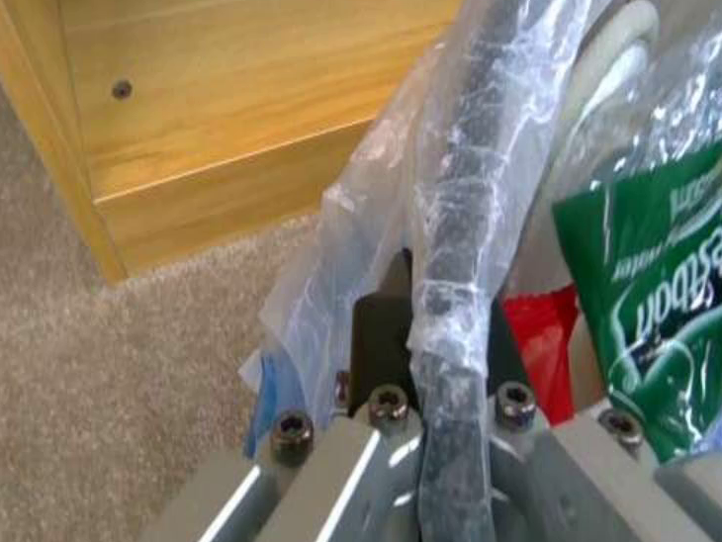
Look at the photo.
Question: Can you tell me which is farther away, the spot at <592, 499> or the spot at <101, 99>?
Answer: The spot at <101, 99>

Question: Find the depth of the spot at <343, 88>. (Unit: m)
Answer: Around 0.399 m

Question: i need the depth for the spot at <41, 391>
(Unit: m)
Answer: Around 0.373 m

Question: How far away from the viewer does the spot at <208, 387> sit, in m?
Answer: Around 0.392 m

Question: Where along the depth axis is the spot at <356, 127>, counting from the camera, in m?
Answer: Around 0.391 m

Question: How far from the camera would you say the spot at <111, 113> is, in m?
Answer: Around 0.360 m

Question: how far the spot at <592, 499> from the spot at <356, 127>
(Unit: m)
Answer: Around 0.339 m

